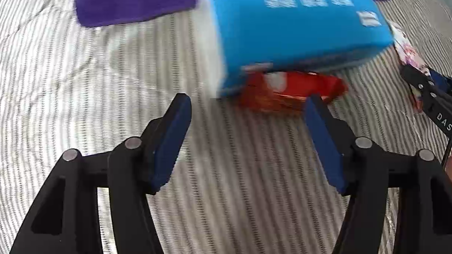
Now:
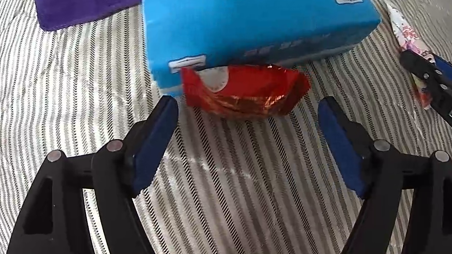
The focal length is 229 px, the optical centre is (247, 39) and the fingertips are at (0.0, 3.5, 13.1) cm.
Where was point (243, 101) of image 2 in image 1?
[295, 100]
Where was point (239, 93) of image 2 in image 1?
[293, 93]
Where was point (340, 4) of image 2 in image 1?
[365, 27]
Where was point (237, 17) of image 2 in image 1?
[292, 33]
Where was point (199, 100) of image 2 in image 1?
[251, 99]
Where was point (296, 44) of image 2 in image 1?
[332, 57]
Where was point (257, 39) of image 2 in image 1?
[305, 51]
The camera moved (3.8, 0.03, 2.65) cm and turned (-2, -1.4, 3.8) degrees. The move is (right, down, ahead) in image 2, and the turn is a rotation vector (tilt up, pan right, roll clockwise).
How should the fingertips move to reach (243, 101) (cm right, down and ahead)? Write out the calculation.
Match in image 1: (295, 100)
Lens distortion: small
Corrected for the turn = (295, 100) rotated by (2, 1.4, -3.8) degrees = (304, 88)
Disparity in x = 304 − 243 = 61 px
Pixels from centre = 304 − 247 = 57 px
Depth = (focal length × move right − pixels from centre × move ahead) ÷ disparity = (229 × 3.8 − 57 × 2.65) ÷ 61 = (870.2 − 151.05) ÷ 61 = 719.15 ÷ 61 = 11.8 cm
Right of the camera = (x − centre x) × depth ÷ focal length = (243 − 247) × 11.8 ÷ 229 = -0.2 cm
Down from the camera = (y − centre y) × depth ÷ focal length = (101 − 39) × 11.8 ÷ 229 = 3.2 cm
Offset = (right, down, depth) − fingertips = (-0.2, 3.2, 11.8) − (0.0, 3.5, 13.1) = (-0.2, -0.3, -1.3) cm
Between the fingers? yes
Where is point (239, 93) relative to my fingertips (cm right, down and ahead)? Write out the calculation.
Match in image 1: (293, 93)
Lens distortion: small
Corrected for the turn = (293, 93) rotated by (2, 1.4, -3.8) degrees = (302, 82)
Disparity in x = 302 − 239 = 63 px
Pixels from centre = 302 − 247 = 55 px
Depth = (focal length × move right − pixels from centre × move ahead) ÷ disparity = (229 × 3.8 − 55 × 2.65) ÷ 63 = (870.2 − 145.75) ÷ 63 = 724.45 ÷ 63 = 11.5 cm
Right of the camera = (x − centre x) × depth ÷ focal length = (239 − 247) × 11.5 ÷ 229 = -0.4 cm
Down from the camera = (y − centre y) × depth ÷ focal length = (93 − 39) × 11.5 ÷ 229 = 2.7 cm
Offset = (right, down, depth) − fingertips = (-0.4, 2.7, 11.5) − (0.0, 3.5, 13.1) = (-0.4, -0.8, -1.6) cm
Between the fingers? maybe
